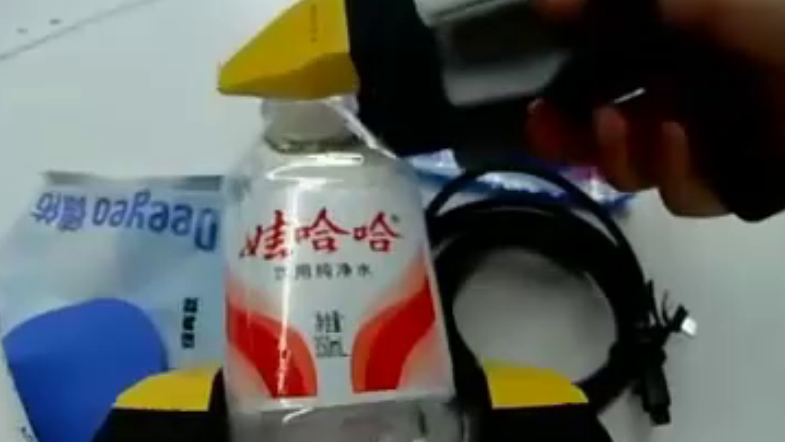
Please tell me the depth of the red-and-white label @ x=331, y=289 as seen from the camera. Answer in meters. 0.096 m
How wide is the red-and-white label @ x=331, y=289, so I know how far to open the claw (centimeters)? 4.8 cm
